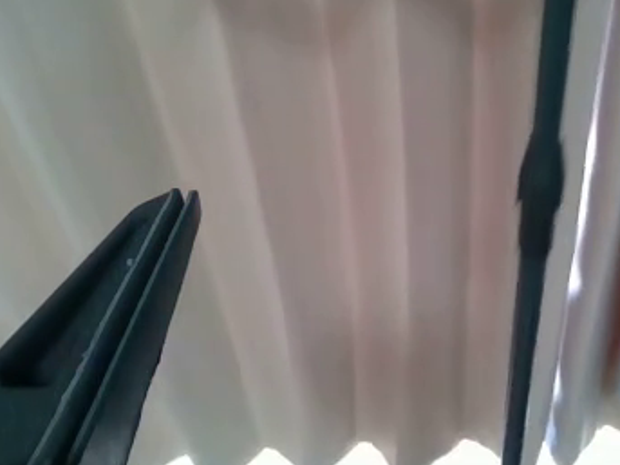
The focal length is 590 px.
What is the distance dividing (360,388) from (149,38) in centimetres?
64.2

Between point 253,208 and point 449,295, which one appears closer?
point 253,208

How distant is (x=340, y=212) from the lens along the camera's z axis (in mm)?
768

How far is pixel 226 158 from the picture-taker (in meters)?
0.69

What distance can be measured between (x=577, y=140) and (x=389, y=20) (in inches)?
10.37

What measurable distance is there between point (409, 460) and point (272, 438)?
0.828ft

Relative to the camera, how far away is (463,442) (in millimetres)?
1079

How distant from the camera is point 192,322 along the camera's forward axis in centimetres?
89.2

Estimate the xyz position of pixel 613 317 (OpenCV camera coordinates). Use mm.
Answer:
(427, 119, 787)

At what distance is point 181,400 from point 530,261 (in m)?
0.68

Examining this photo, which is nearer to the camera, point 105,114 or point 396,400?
point 105,114

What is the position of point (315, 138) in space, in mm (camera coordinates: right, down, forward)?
(9, -111, 696)

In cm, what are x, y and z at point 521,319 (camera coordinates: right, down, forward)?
(18.7, 7.6, 50.2)

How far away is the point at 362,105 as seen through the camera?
2.170 feet

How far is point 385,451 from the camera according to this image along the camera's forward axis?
1063mm

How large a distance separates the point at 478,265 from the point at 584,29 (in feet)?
1.19

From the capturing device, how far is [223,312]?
89.5 cm

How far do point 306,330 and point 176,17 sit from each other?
0.46m

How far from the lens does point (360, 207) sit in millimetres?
752

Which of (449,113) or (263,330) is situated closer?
(449,113)

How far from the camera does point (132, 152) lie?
717 mm

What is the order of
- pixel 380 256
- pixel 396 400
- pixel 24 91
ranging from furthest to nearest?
pixel 396 400 → pixel 380 256 → pixel 24 91

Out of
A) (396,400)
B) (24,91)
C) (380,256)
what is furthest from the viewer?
(396,400)
